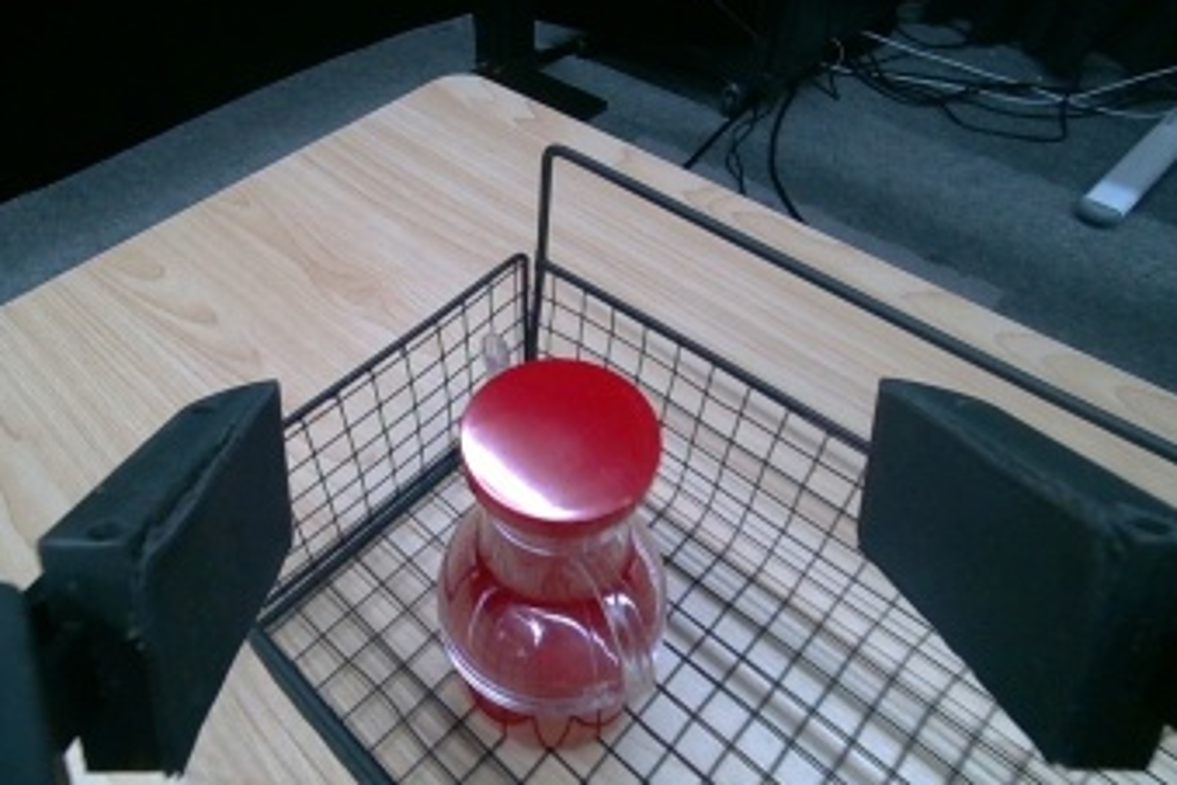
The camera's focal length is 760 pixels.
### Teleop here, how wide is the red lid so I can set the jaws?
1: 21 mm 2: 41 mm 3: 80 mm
2: 41 mm

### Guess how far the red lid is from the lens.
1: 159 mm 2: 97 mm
1: 159 mm

